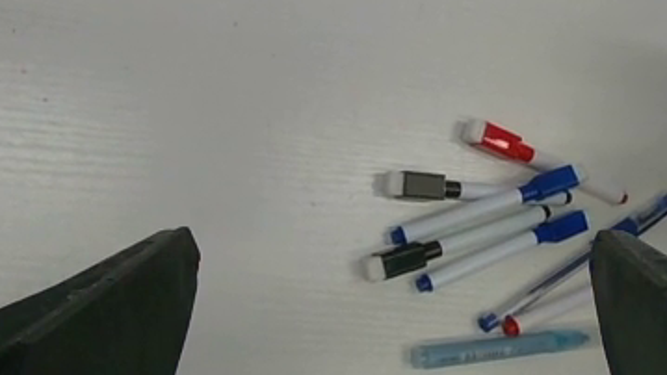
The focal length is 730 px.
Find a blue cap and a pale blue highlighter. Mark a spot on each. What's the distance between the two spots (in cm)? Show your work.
Blue cap: at (567, 179), depth ≈ 38.2 cm
Pale blue highlighter: at (467, 351), depth ≈ 36.5 cm
Offset in the image plane ≈ 10.2 cm
Depth offset = 38.2 − 36.5 = 1.7 cm
Distance = √(offset in the image plane² + depth offset²) = √(10.2² + 1.7²) = 10.3 cm
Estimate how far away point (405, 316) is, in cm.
36.1
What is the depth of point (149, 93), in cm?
31.7
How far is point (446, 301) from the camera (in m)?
0.37
